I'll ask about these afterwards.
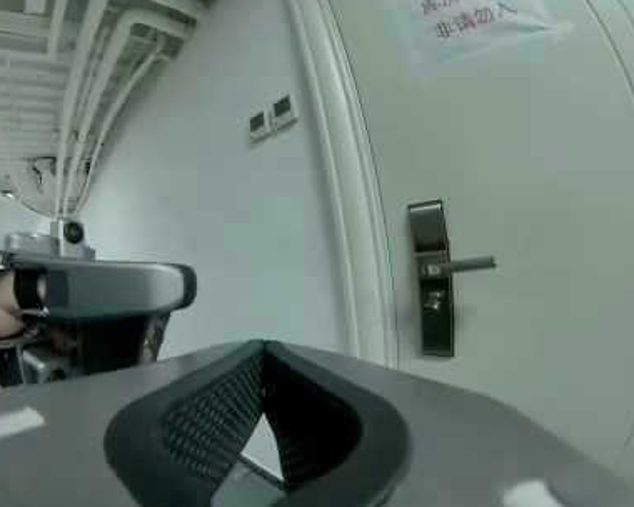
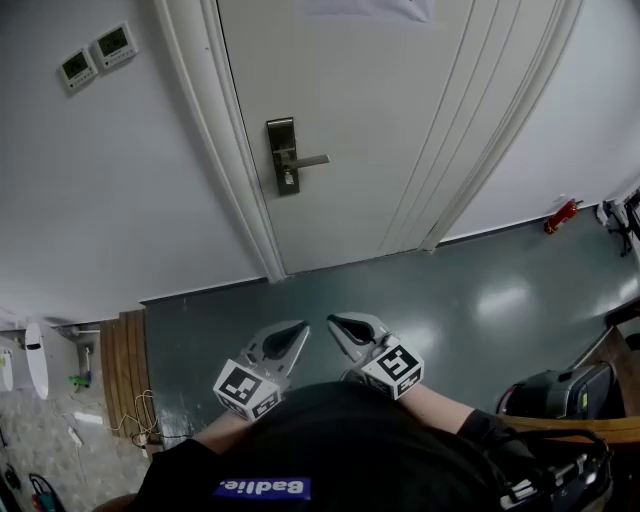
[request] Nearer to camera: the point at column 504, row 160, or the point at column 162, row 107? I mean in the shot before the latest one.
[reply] point at column 504, row 160
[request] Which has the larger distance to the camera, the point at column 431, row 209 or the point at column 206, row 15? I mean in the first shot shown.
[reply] point at column 206, row 15
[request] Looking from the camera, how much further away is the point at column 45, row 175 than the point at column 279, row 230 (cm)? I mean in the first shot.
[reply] 134.3
